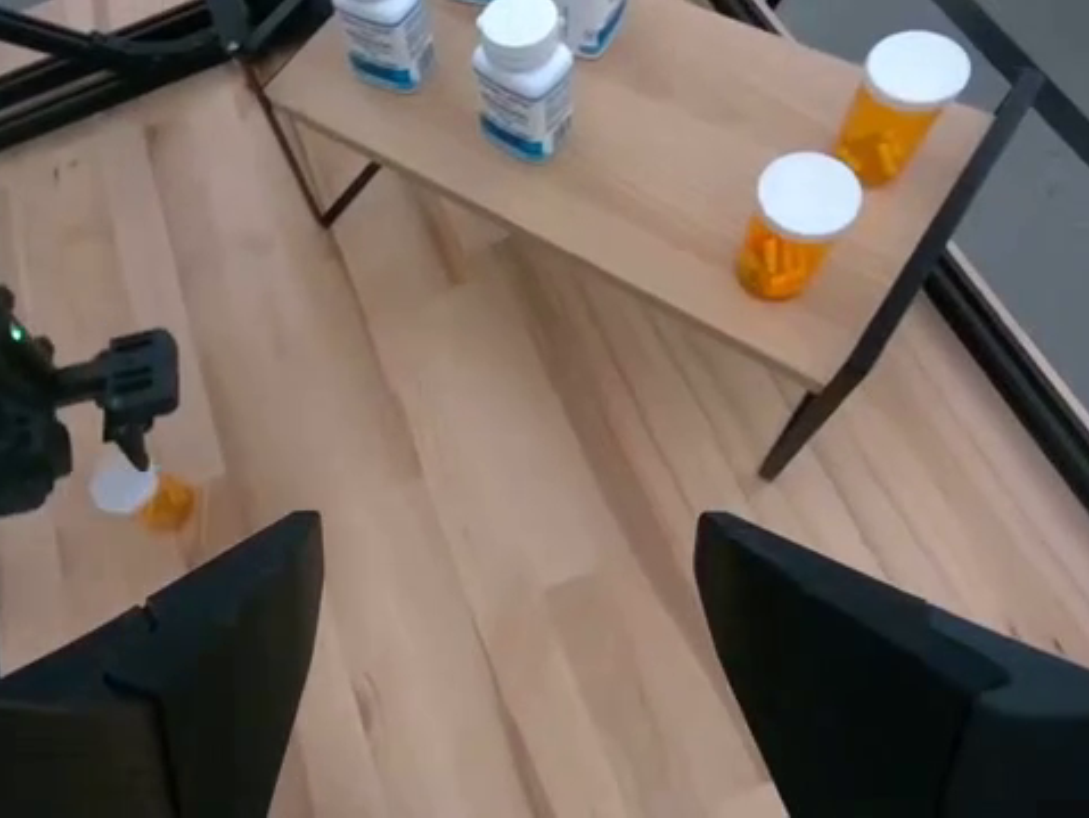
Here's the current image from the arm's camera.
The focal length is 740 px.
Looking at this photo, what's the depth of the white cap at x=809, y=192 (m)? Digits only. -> 0.331
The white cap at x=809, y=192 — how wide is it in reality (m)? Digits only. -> 0.044
